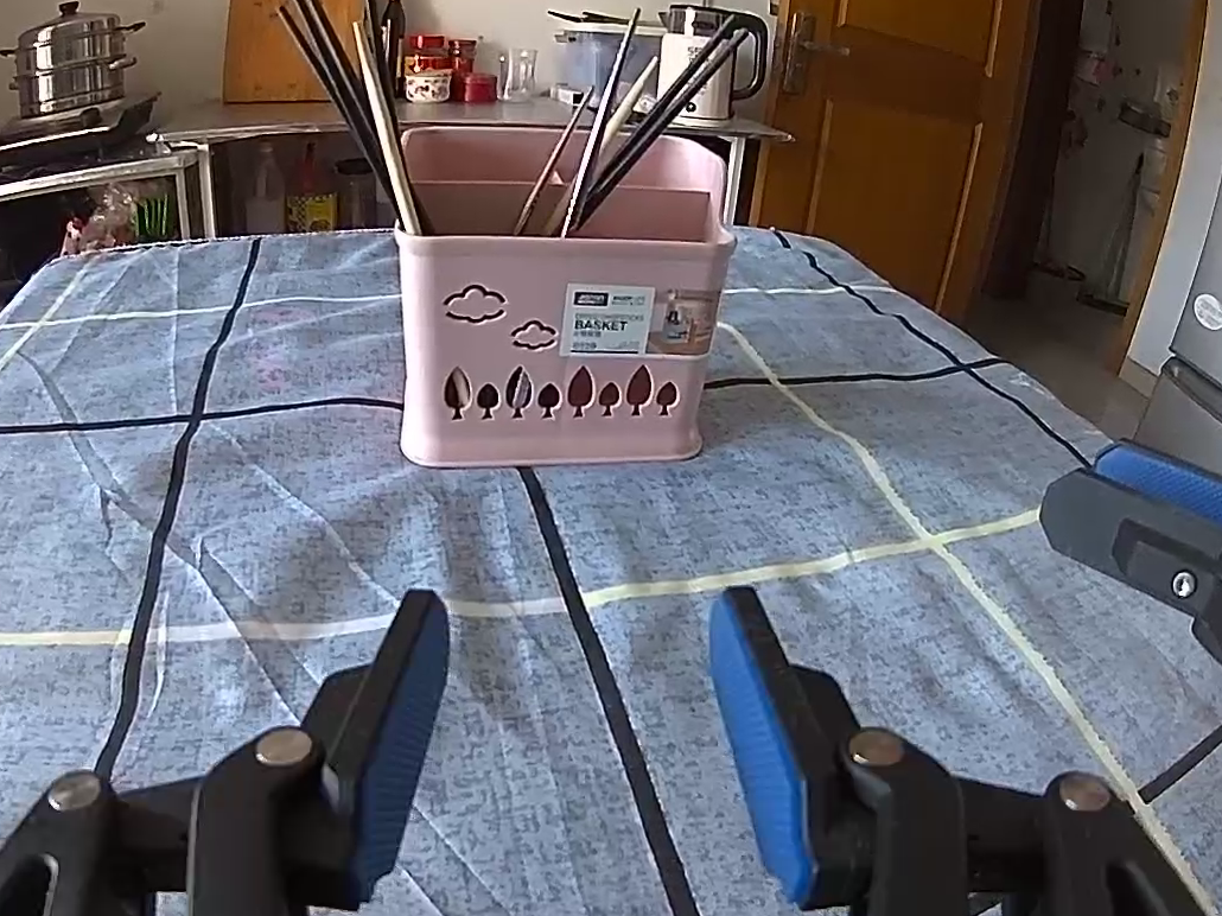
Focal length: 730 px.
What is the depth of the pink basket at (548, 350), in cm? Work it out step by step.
Actual span: about 13.9 cm
Edges: (401, 296), (719, 296)
Apparent span = 719 - 401 = 318 px
Depth = focal length * actual span / apparent span = 730 * 13.9 / 318 = 31.9 cm
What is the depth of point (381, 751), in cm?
8.0
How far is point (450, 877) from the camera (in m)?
0.167
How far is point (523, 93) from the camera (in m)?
1.529
